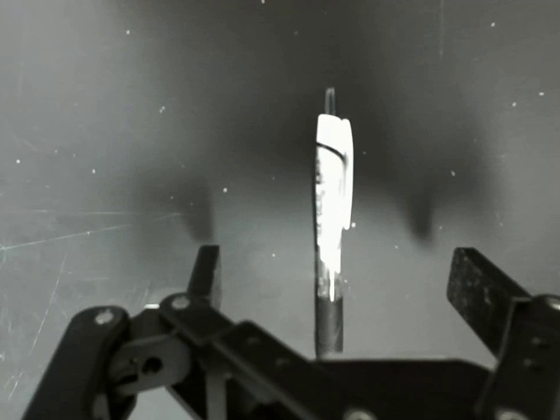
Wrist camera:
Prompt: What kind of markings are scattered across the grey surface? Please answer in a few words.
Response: Small pale specks and thin scratches

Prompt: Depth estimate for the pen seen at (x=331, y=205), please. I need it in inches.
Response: 7.1 in

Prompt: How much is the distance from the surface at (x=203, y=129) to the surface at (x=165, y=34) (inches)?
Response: 1.5 in

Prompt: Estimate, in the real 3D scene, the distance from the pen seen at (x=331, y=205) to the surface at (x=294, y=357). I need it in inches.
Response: 3.9 in

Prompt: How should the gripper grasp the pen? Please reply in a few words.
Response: Close the jaws across its barrel

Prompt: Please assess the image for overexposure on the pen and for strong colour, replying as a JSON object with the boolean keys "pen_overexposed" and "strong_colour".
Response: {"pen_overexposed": true, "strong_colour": false}

